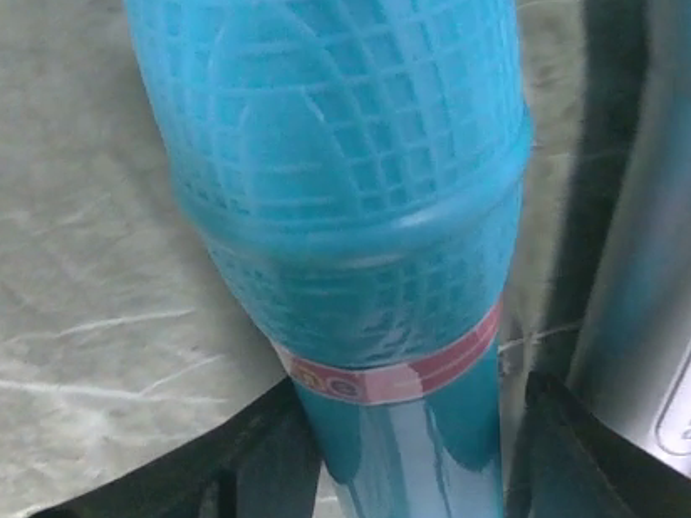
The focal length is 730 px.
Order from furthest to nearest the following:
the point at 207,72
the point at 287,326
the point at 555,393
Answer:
the point at 555,393
the point at 287,326
the point at 207,72

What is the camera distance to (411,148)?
7.7cm

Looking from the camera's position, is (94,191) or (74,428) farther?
(74,428)

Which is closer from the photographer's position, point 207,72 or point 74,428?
point 207,72

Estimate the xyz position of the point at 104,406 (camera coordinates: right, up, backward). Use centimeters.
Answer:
(-4.6, -2.9, -14.9)

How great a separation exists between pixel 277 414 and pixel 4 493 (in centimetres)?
7.9

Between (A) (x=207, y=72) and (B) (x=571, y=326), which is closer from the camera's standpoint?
(A) (x=207, y=72)

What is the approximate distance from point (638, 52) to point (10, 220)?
10.5 cm

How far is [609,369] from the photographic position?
126 millimetres

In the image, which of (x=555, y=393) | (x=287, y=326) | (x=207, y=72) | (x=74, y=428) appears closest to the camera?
(x=207, y=72)

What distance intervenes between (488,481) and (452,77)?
0.084 metres

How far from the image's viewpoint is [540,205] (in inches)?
5.27

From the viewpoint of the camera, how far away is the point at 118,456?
0.158 meters

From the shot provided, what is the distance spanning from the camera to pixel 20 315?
5.26 inches

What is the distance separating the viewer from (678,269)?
4.12 inches

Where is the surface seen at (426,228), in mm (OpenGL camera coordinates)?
(9, 3, -83)

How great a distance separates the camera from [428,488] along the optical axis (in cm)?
12.2

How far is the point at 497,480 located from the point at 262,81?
94mm

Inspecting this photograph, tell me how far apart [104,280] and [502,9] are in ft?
0.277

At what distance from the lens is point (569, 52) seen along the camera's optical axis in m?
0.116

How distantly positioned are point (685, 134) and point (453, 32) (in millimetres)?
40

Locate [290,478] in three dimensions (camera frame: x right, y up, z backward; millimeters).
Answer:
(-9, -36, -120)

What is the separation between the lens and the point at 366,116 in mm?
74
